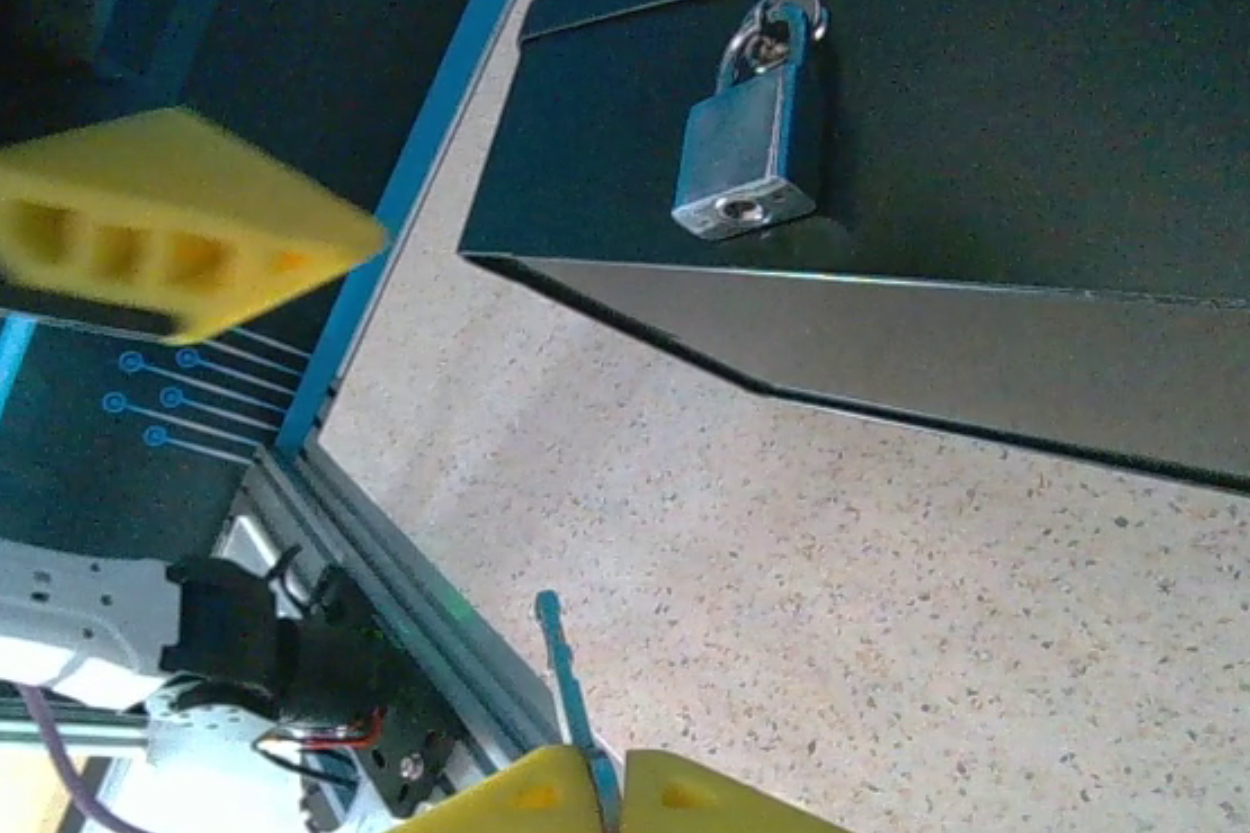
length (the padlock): 5.2 centimetres.
